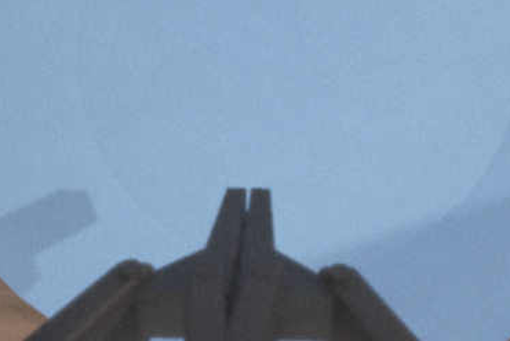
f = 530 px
* **approach-axis distance from the jaw tips to the plate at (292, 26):** 2.1 inches
* **the point at (437, 73) depth along approach from the jaw tips:** 2.1 inches
* **the plate lateral side relative to the gripper:** right
* **the point at (437, 73) left-right relation to gripper:** right
